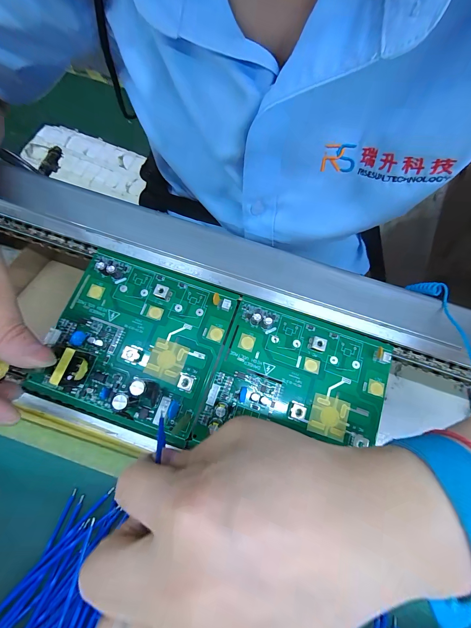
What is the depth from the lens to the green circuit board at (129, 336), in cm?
20.3
